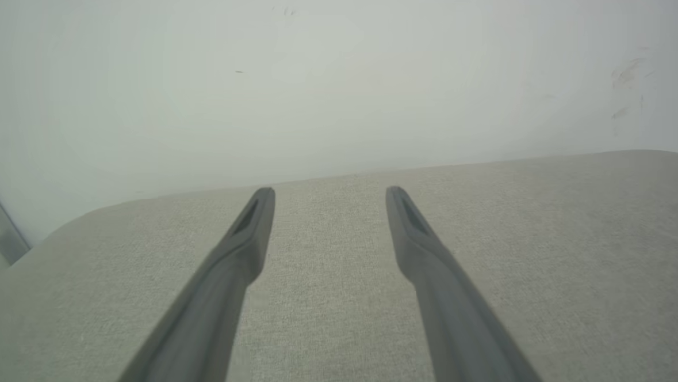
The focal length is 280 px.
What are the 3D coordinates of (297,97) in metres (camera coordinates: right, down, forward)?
(-0.081, -0.186, 0.545)

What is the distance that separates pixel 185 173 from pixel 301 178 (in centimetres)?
25.1

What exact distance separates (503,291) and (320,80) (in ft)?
1.50

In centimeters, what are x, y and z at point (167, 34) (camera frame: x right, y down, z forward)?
(-30.5, -27.6, 47.4)

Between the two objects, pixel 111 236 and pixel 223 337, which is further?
pixel 111 236

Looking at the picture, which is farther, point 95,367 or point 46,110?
point 46,110

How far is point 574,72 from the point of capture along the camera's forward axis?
1.848ft

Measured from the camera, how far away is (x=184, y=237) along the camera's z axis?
0.34 m

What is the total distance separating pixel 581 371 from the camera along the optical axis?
18.4 centimetres

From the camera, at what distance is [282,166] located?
61.6 centimetres

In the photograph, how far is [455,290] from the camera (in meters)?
0.07

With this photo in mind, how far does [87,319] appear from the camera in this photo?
24.5 centimetres

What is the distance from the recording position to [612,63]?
0.56 metres

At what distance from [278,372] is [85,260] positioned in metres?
0.28

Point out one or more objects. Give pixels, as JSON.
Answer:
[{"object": "grey vertical rail", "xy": [0, 220]}]

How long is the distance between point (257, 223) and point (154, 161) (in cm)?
62.7

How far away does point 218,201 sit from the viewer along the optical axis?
0.42m

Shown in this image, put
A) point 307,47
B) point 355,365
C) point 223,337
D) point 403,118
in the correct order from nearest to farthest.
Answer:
point 223,337 → point 355,365 → point 307,47 → point 403,118
